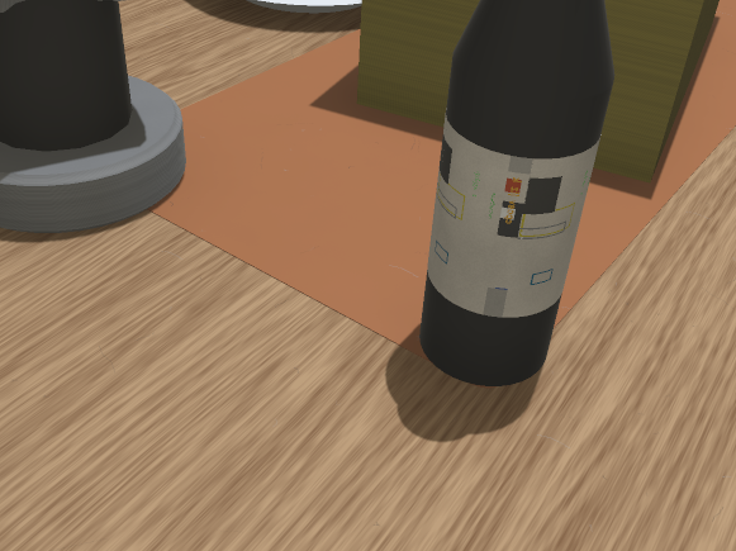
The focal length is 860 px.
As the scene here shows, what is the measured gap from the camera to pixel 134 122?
1.553 ft

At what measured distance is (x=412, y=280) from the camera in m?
0.433

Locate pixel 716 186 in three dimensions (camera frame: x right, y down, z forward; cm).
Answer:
(21.5, -5.5, 52.3)

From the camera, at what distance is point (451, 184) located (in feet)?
1.084

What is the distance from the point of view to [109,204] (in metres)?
0.446

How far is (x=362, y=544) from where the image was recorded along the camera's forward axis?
31.1 cm

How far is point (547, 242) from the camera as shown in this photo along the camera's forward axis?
331 millimetres

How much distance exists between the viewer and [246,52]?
0.639 metres

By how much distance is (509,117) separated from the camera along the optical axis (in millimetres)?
298

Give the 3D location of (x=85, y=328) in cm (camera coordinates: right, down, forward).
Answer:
(-12.7, 2.4, 39.3)

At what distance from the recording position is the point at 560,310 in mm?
420
